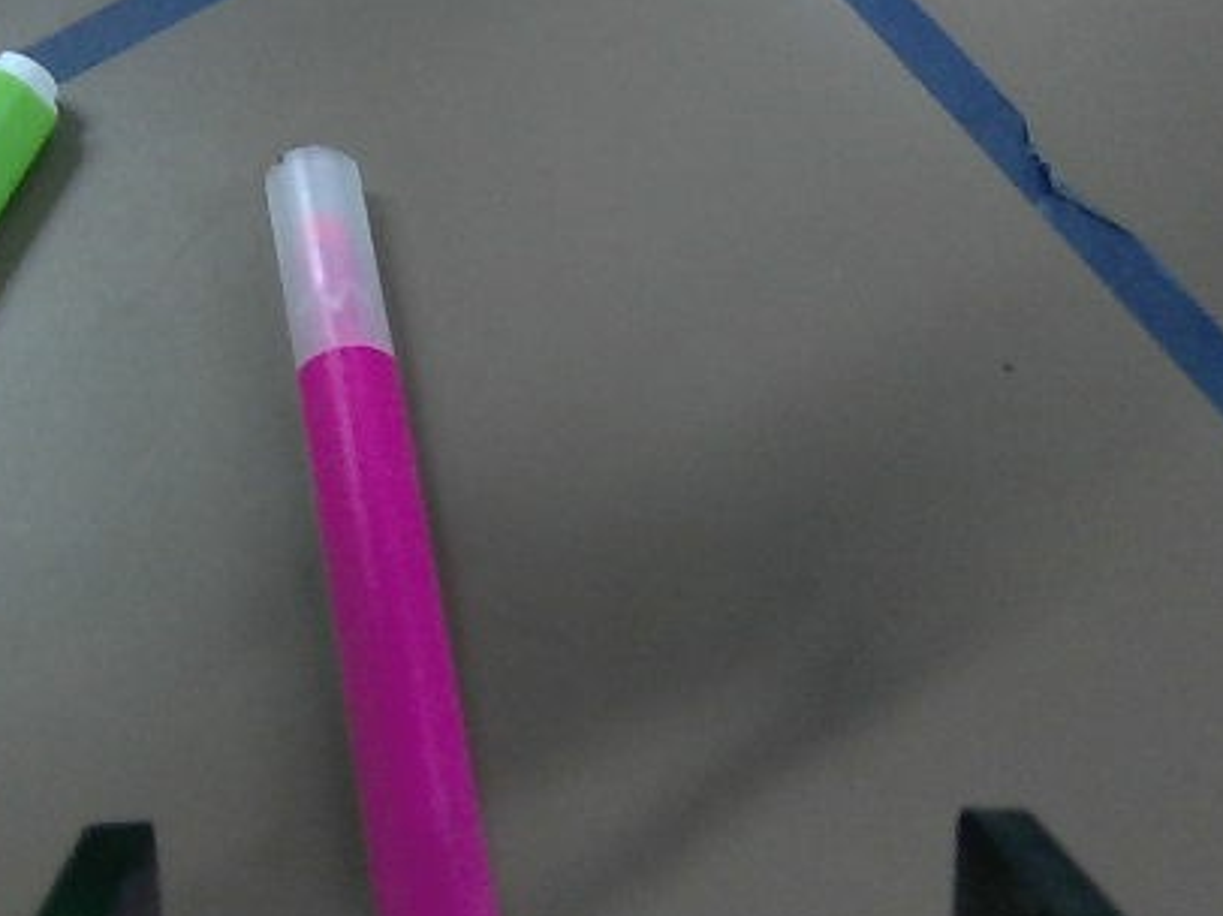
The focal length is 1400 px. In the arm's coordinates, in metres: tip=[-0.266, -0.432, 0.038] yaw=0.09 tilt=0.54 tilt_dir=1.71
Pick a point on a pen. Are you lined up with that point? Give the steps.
Pen: at (396, 748)
Where the gripper would land: (541, 884)
Offset right in the image ≈ -0.020 m
Offset up in the image ≈ 0.017 m
Image right, in the arm's axes = (cos(yaw), sin(yaw)) = (cos(0.09), sin(0.09)) = (0.996, 0.090)
Image up, in the arm's axes = (-sin(yaw), cos(yaw)) = (-0.090, 0.996)
Move = offset right × image right + offset up × image up = -0.020 × (0.996, 0.090) + 0.017 × (-0.090, 0.996) = (-0.021, 0.015) m
Goal = tip + move = (-0.266, -0.432) + (-0.021, 0.015) = (-0.287, -0.417) m
Length of the move = √((-0.021)² + 0.015²) = 0.026 m
Lined up (within 0.02 m)? 0.026 ≥ 0.02, so no
